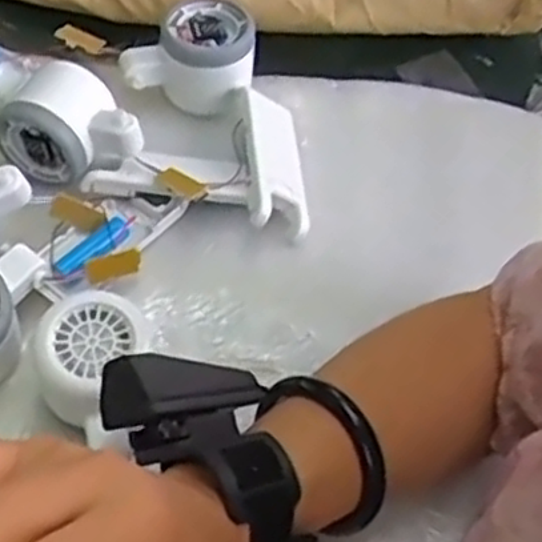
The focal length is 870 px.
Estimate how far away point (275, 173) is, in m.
0.52
